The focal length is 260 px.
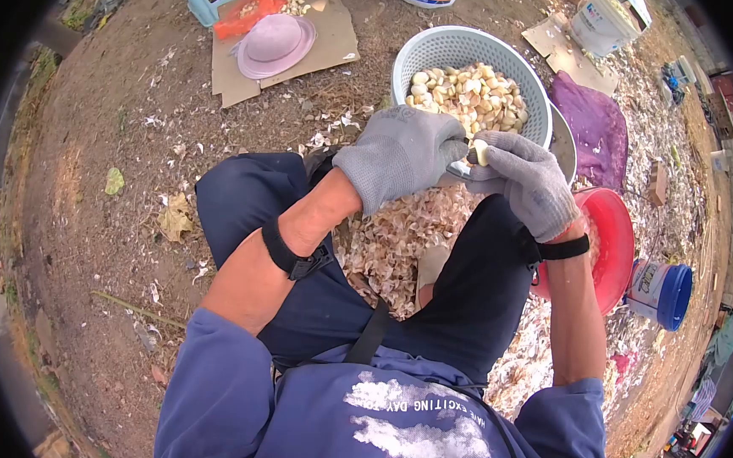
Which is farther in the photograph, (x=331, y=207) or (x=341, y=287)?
(x=341, y=287)

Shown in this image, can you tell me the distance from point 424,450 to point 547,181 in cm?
31.4

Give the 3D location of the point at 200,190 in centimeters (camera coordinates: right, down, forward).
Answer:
(-20.5, -5.1, 27.4)

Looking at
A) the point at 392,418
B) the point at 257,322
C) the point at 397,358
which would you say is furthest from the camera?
the point at 397,358

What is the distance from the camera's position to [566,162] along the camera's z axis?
2.372 ft

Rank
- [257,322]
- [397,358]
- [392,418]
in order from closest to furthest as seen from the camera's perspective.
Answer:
[392,418] → [257,322] → [397,358]

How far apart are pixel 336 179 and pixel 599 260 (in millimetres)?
745

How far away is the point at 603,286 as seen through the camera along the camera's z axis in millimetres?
468

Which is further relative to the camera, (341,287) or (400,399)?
(341,287)

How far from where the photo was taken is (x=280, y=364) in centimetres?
36.2

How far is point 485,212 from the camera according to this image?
40.9cm

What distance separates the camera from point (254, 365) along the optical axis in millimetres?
218

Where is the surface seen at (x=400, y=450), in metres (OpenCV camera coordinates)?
(0.031, 0.213, 0.184)

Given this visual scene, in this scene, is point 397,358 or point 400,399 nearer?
point 400,399

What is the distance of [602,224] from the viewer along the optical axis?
508mm

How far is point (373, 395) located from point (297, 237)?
0.194 metres

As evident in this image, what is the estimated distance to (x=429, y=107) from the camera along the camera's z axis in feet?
1.419

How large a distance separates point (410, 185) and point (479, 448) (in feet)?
0.864

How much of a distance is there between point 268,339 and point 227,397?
15.7cm

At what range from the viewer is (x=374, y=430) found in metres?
0.197

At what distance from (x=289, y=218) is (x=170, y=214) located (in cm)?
82.8

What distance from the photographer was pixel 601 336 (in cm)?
21.1

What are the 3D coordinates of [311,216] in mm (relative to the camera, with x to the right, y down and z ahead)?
(-51, -12, 239)
